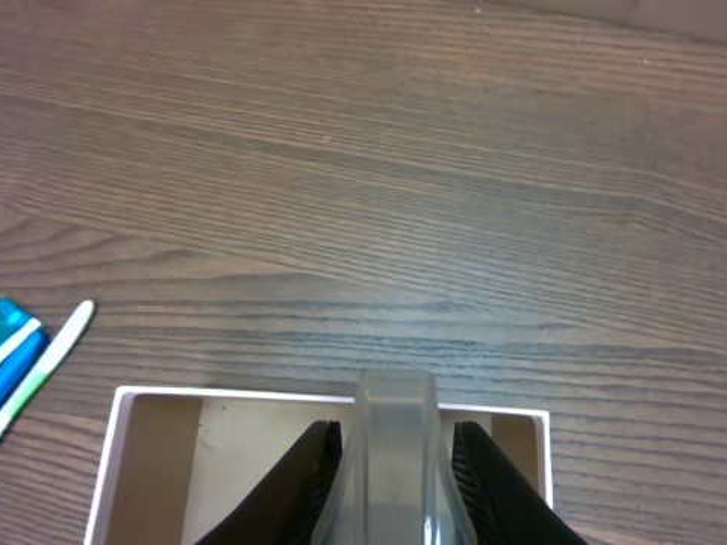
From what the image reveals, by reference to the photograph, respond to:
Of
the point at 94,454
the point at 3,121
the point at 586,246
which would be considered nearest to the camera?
the point at 94,454

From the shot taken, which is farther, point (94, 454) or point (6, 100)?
point (6, 100)

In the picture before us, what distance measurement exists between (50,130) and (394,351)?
0.30 m

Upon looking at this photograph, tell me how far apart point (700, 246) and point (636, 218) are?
0.05 metres

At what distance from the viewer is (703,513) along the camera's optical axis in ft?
0.93

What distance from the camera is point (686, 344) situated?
0.31 metres

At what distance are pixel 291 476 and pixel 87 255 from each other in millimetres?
324

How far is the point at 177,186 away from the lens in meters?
0.35

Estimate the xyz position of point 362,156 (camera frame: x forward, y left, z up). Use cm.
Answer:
(35.6, 0.0, 8.4)

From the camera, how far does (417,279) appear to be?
0.33 m

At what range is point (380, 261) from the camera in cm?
33.4

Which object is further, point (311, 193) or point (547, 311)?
point (311, 193)

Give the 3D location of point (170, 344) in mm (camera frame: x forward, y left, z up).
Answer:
(321, 123, -46)

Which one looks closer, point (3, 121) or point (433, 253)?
point (433, 253)

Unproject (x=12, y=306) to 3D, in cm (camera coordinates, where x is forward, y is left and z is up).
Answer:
(32.3, 22.4, -2.2)

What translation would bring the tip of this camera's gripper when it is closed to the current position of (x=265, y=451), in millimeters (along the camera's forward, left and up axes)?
(207, 63, -74)

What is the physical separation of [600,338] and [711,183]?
149 mm

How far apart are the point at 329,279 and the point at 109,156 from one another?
0.18 m

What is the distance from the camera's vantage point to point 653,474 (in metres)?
0.29

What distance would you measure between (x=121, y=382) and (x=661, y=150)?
16.04 inches

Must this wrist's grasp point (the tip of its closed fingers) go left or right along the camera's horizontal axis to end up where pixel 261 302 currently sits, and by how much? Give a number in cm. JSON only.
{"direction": "left", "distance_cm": 7.1}

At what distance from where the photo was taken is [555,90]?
0.37 meters

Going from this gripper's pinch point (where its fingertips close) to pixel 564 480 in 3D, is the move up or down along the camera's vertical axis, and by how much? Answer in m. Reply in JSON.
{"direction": "down", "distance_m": 0.092}

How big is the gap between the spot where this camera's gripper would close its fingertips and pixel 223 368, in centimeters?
24.2

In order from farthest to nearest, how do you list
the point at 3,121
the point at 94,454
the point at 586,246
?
the point at 3,121 → the point at 586,246 → the point at 94,454

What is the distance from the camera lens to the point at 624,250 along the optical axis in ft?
1.09

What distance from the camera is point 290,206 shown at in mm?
347
